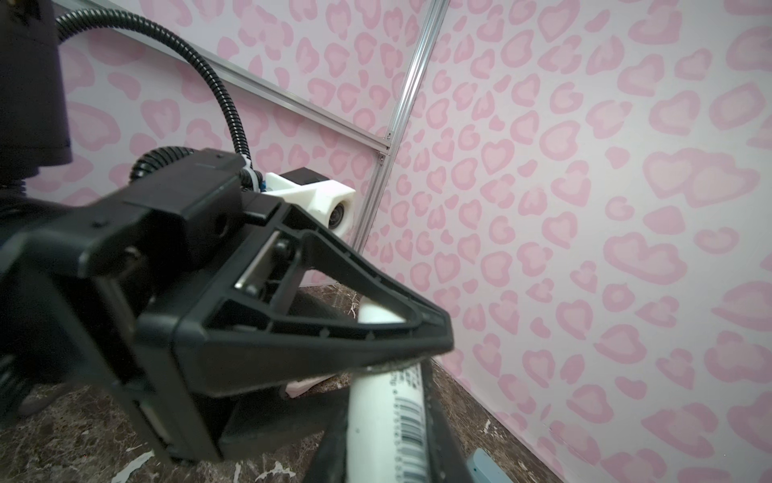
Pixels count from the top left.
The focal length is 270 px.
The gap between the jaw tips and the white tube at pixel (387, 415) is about 1.3 cm.
